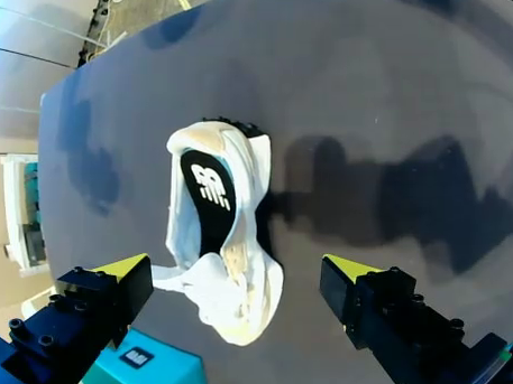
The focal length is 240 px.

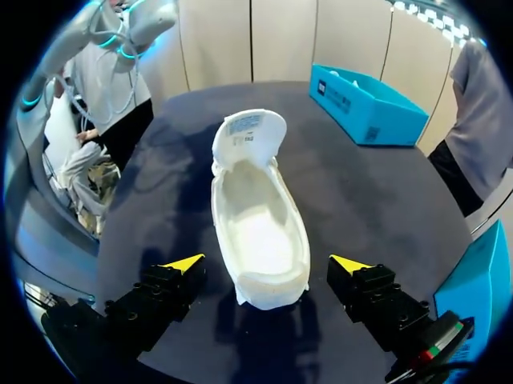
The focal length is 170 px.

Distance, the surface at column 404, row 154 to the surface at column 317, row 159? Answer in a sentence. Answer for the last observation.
The Euclidean distance from the surface at column 404, row 154 to the surface at column 317, row 159 measures 32.0 cm.
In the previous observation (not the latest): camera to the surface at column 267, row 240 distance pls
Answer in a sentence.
Relative to the camera, the surface at column 267, row 240 sits at a depth of 30.5 cm.
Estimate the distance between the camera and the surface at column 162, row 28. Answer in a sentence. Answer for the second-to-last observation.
The distance from the camera to the surface at column 162, row 28 is 33.4 cm.
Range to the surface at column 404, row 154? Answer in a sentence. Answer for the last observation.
The image puts the surface at column 404, row 154 at a depth of 38.2 cm.
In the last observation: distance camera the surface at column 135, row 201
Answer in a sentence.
The image puts the surface at column 135, row 201 at a depth of 28.1 cm.
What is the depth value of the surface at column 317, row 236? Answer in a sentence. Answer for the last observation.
The surface at column 317, row 236 appears at a camera distance of 24.5 cm.
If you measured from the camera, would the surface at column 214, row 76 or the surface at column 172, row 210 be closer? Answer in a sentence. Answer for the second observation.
Of the surface at column 214, row 76 and the surface at column 172, row 210, the shallower in depth is the surface at column 172, row 210.
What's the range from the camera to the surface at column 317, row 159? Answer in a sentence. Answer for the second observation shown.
The surface at column 317, row 159 is at a depth of 34.6 cm.
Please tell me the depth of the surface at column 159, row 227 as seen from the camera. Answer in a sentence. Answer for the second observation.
The surface at column 159, row 227 lies at roughly 24.9 cm from the camera.
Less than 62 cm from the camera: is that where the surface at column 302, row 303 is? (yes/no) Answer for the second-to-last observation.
Yes
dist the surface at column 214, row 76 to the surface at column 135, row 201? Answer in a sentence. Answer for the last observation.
A straight line from the surface at column 214, row 76 to the surface at column 135, row 201 would be 155.5 cm long.
